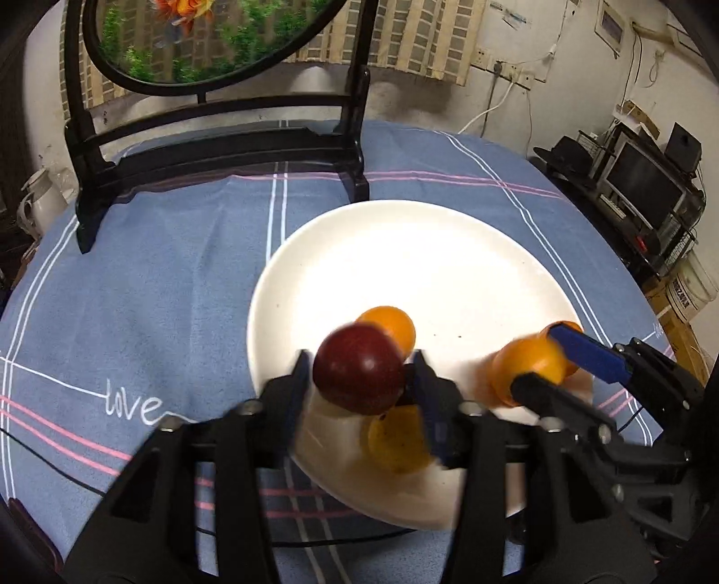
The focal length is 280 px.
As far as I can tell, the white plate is 19.5 cm from the camera.
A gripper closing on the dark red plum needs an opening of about 4.0 cm.
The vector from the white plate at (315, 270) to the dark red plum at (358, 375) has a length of 10.8 cm.
